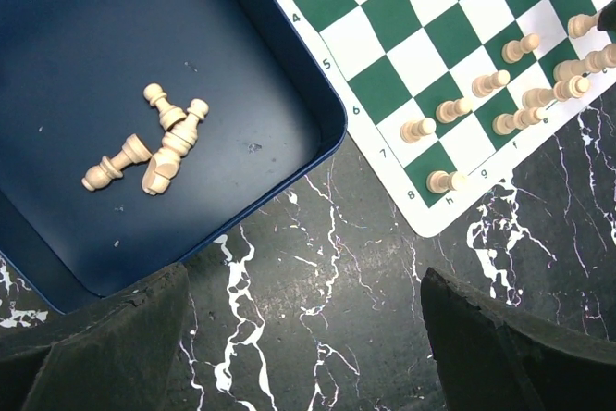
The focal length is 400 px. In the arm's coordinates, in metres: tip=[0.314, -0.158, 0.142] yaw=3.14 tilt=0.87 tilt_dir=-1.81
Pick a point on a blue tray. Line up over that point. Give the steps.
Blue tray: pixel (79, 51)
Where the gripper would land: (256, 245)
Error right in the picture ≈ -0.107 m
Error up in the picture ≈ 0.119 m
Picture right, in the arm's axes = (cos(yaw), sin(yaw)) = (cos(3.14), sin(3.14)) = (-1.000, 0.002)
Picture up, in the arm's axes = (-sin(yaw), cos(yaw)) = (-0.002, -1.000)
Move = error right * picture right + error up * picture up = -0.107 * (-1.000, 0.002) + 0.119 * (-0.002, -1.000) = (0.107, -0.119) m
Goal = tip + move = (0.314, -0.158) + (0.107, -0.119) = (0.421, -0.277) m
Length of the move = sqrt(0.107^2 + (-0.119)^2) = 0.160 m
Already lined up (within 0.02 m)? 0.160 >= 0.02, so no
